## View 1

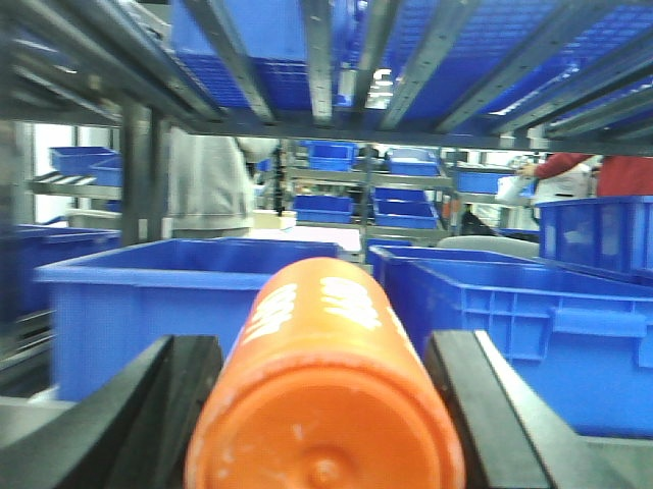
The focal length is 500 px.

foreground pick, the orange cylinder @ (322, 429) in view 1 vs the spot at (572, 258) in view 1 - The orange cylinder @ (322, 429) in view 1
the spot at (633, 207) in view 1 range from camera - 0.885 m
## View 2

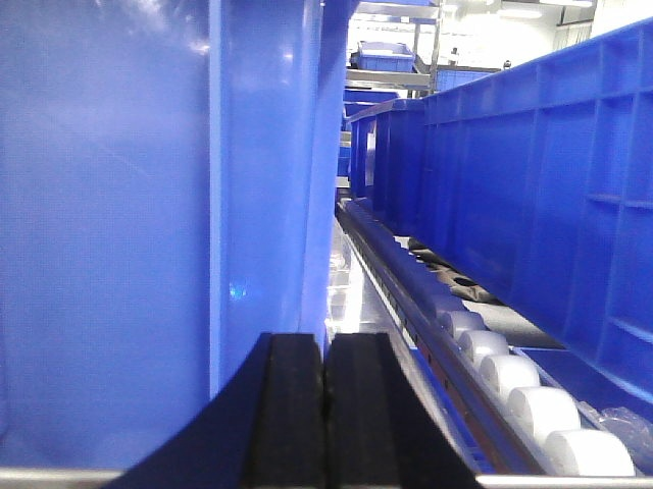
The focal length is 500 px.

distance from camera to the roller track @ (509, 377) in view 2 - 0.276 m
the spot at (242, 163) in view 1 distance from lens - 1.784 m
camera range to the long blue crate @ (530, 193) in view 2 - 0.339 m
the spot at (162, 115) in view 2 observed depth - 0.183 m
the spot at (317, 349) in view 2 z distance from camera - 0.098 m
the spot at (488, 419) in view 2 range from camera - 0.269 m
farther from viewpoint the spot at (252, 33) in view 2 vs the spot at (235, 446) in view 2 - The spot at (252, 33) in view 2
